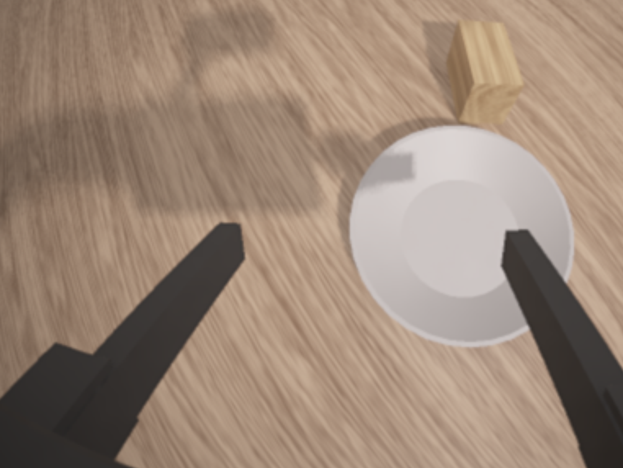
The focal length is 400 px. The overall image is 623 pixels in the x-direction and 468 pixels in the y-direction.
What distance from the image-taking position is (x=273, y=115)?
11.33 inches

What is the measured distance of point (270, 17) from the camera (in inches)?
12.71

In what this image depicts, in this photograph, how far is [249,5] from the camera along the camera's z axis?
1.086 feet

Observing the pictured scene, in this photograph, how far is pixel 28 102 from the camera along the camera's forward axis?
12.81 inches

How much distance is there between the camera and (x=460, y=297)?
23.1 centimetres

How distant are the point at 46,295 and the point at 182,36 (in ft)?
0.82

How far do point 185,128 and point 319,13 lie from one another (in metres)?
0.16

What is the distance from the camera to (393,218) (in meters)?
0.25

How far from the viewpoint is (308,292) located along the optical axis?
24.6 centimetres

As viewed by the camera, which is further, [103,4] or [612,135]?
[103,4]

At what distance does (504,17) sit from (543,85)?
3.45 inches

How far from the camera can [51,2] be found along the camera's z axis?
0.38 meters

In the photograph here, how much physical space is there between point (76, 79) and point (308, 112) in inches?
9.53

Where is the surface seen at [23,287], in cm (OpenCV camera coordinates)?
(-23.4, 5.1, 26.6)

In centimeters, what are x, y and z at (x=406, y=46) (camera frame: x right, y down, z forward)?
(7.6, -15.6, 29.9)

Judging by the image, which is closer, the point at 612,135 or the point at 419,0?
the point at 612,135

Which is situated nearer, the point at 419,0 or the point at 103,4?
the point at 419,0
